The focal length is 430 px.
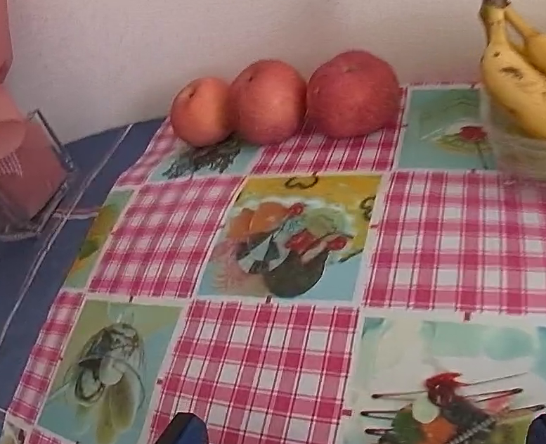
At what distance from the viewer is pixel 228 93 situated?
0.390m

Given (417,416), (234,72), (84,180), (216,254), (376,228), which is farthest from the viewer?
(84,180)

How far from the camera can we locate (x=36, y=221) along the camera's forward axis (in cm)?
47.7

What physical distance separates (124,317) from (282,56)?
0.291m

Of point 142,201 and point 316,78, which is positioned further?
point 142,201

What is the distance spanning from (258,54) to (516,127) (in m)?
0.289

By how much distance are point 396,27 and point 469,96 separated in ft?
0.305

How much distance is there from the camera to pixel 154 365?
275 mm

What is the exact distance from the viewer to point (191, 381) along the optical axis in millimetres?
256

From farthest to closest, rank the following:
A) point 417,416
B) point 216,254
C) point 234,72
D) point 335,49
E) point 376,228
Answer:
point 234,72 → point 335,49 → point 216,254 → point 376,228 → point 417,416

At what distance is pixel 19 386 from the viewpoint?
32.0cm

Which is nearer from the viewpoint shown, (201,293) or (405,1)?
(201,293)

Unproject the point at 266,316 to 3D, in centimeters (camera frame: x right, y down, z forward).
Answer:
(-0.5, 5.9, 26.7)

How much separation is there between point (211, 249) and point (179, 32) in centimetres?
27.1

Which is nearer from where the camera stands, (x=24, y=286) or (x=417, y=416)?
(x=417, y=416)

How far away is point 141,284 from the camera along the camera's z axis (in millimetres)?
331

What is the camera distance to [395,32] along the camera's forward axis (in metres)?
0.367

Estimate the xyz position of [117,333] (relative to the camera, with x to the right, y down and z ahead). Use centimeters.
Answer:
(-12.3, 7.9, 30.9)

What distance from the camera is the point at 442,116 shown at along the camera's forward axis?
1.138 ft

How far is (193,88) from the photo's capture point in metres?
0.416

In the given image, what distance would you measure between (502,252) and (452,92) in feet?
0.649

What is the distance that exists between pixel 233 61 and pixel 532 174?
331 millimetres

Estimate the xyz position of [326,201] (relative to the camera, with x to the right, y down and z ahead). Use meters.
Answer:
(0.038, -0.015, 0.313)
